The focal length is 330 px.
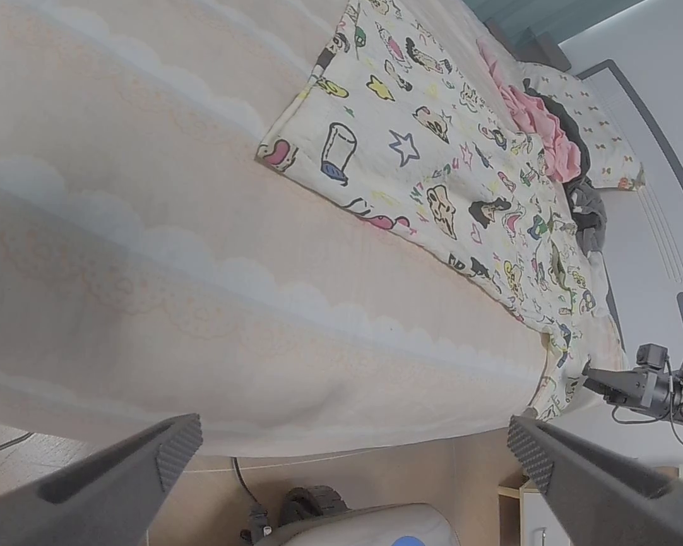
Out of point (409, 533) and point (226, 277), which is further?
point (409, 533)

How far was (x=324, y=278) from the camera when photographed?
0.160 m

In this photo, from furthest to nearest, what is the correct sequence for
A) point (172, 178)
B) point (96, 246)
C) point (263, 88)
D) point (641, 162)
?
1. point (641, 162)
2. point (263, 88)
3. point (172, 178)
4. point (96, 246)

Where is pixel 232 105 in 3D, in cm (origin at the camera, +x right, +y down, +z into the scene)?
(-5.5, -8.3, 14.8)

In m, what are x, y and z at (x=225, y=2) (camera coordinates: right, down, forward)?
(-0.076, -0.171, 0.165)

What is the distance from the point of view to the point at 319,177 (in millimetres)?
163

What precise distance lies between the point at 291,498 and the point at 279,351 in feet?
1.809

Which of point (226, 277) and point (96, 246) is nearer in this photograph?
point (96, 246)

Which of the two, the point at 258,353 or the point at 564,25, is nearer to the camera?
the point at 258,353

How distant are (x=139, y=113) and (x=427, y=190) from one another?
18.9 cm

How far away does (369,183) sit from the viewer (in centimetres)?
18.5

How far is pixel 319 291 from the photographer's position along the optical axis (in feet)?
0.511

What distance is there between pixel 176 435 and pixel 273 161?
12.3cm

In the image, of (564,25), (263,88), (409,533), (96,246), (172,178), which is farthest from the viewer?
(564,25)

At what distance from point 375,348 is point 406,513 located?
1.241ft

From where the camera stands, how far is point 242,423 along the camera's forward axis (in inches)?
5.70

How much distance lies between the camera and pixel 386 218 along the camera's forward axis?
0.624 ft

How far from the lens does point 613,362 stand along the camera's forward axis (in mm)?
733

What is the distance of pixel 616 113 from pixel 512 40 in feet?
2.663

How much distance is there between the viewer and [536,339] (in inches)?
13.08

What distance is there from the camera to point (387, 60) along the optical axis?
28.0cm

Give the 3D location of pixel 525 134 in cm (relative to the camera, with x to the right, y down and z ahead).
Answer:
(32.2, -24.2, 49.8)

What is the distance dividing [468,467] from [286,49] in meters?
1.129
